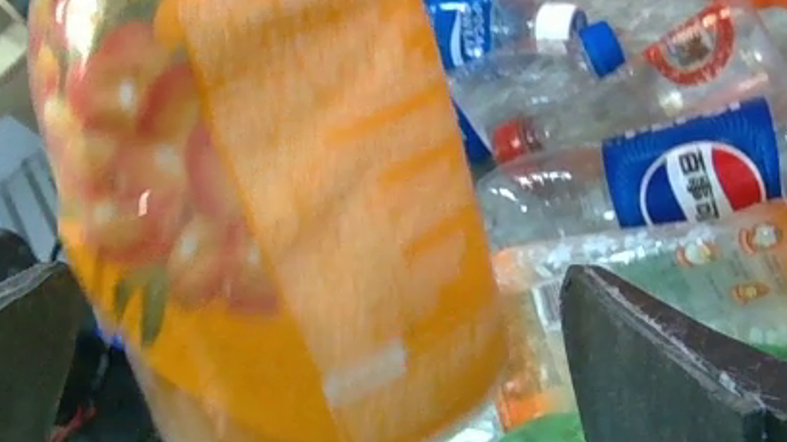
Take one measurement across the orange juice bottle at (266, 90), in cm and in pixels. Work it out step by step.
Actual size ~ 5.5 cm
Edge pixels: (45, 147), (435, 48)
Size in pixels = sqrt((435 - 45)**2 + (147 - 48)**2) = 402 px
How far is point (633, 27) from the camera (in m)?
0.51
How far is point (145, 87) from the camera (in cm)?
10.1
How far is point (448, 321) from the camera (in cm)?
11.4
